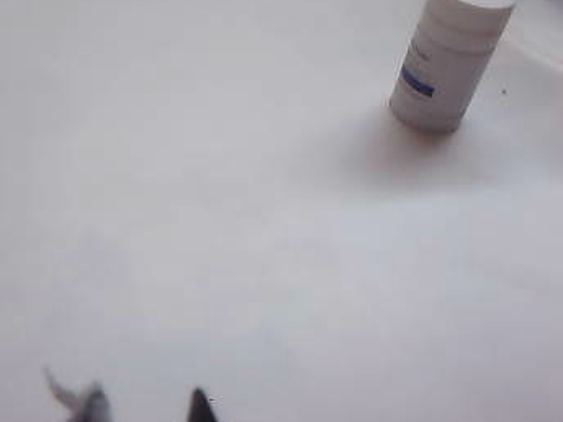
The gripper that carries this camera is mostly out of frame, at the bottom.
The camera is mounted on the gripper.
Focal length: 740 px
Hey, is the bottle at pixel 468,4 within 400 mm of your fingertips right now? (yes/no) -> yes
